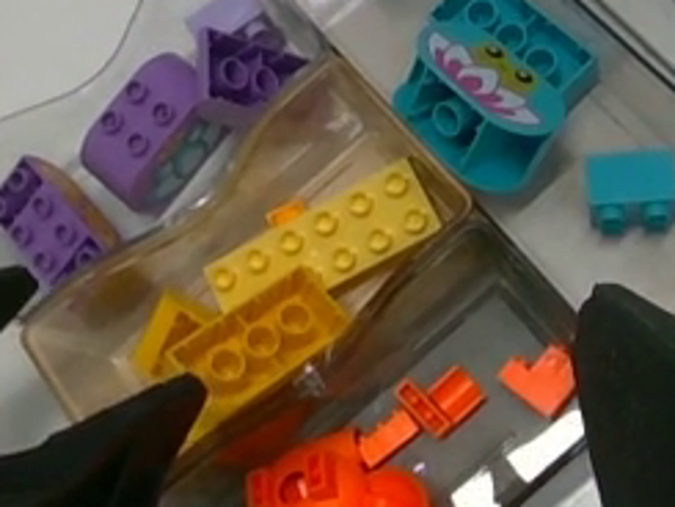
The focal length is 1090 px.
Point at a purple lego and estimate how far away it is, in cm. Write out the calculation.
Location: (150, 141)
Edge pixels: (109, 189), (198, 84)
Apparent size = sqrt((198 - 109)^2 + (189 - 84)^2) = 138 px
Physical size ≈ 5.6 cm
Distance from the camera = focal length * physical size / apparent size = 1090 * 5.6 / 138 = 44.2 cm
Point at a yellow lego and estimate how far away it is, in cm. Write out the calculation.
Location: (365, 230)
Edge pixels: (214, 289), (428, 200)
Apparent size = sqrt((428 - 214)^2 + (289 - 200)^2) = 232 px
Physical size ≈ 9.1 cm
Distance from the camera = focal length * physical size / apparent size = 1090 * 9.1 / 232 = 42.8 cm
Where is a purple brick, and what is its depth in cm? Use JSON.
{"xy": [241, 78], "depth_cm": 43.3}
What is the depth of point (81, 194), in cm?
45.7
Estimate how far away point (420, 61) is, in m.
0.413
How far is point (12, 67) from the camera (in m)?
0.521
